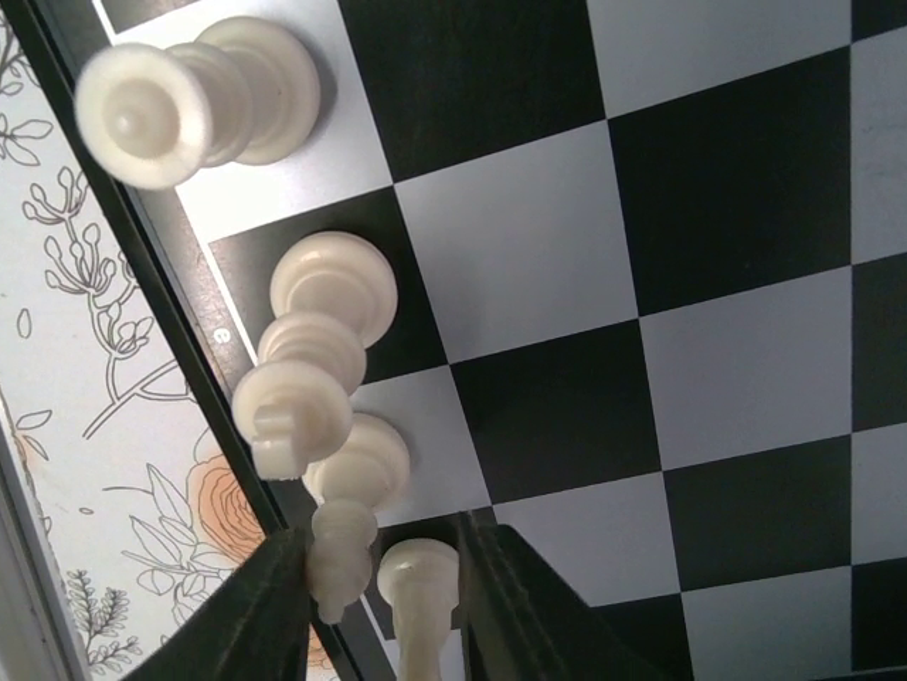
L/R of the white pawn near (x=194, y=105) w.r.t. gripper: left
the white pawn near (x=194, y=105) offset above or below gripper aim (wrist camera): up: 6.8 centimetres
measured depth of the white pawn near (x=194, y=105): 5.3 centimetres
